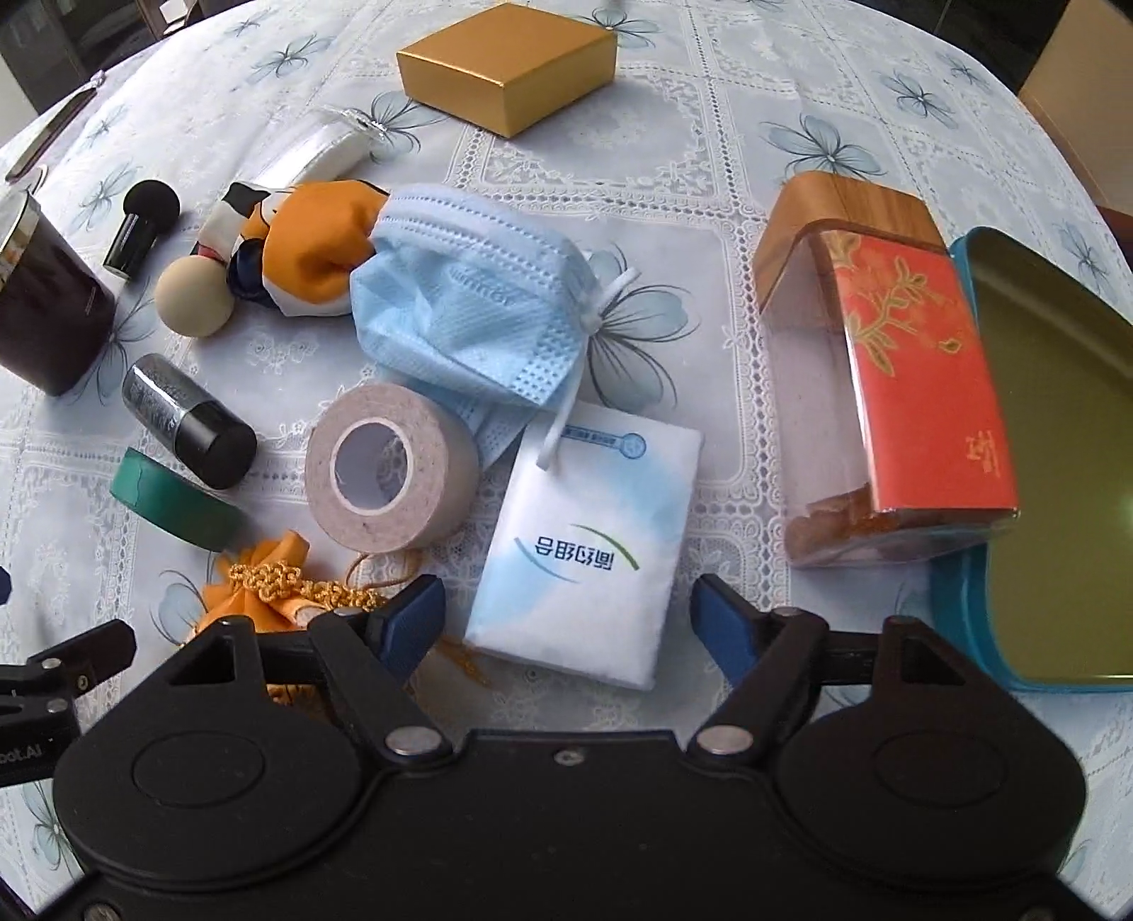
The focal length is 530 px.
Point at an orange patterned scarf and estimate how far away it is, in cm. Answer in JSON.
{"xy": [319, 248], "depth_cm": 16.1}
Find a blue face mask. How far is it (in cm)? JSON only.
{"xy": [474, 298], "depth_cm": 13.0}
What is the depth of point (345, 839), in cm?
3.9
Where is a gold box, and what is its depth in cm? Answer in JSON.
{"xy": [507, 60], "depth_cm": 20.7}
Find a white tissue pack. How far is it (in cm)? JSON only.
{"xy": [587, 545], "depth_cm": 14.2}
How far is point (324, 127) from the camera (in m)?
0.207
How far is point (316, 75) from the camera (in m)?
0.270
